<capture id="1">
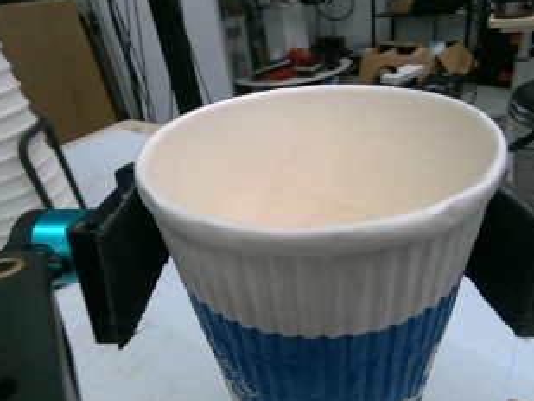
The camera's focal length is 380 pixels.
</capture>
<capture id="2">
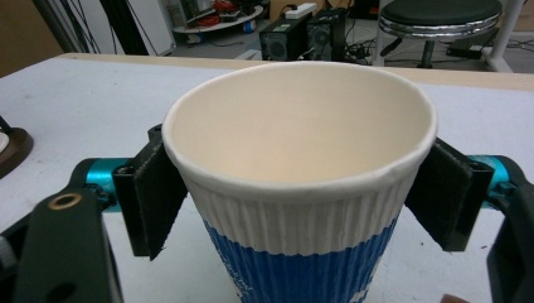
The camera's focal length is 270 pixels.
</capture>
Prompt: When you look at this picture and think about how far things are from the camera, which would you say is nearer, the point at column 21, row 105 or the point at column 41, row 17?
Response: The point at column 21, row 105.

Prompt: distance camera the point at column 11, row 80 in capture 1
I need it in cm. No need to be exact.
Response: Roughly 29cm.

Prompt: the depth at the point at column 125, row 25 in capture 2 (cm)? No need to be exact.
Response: Roughly 121cm.

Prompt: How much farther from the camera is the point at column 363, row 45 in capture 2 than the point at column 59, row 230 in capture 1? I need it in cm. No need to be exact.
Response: 175cm.

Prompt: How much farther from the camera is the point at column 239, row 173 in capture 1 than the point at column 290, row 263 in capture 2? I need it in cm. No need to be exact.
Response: 3cm.

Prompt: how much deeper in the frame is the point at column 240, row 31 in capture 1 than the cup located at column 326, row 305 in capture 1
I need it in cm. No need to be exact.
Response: Roughly 282cm.

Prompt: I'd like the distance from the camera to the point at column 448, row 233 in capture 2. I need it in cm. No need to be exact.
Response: Roughly 8cm.

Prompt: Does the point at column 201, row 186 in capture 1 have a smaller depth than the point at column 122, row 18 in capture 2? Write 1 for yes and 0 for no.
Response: 1

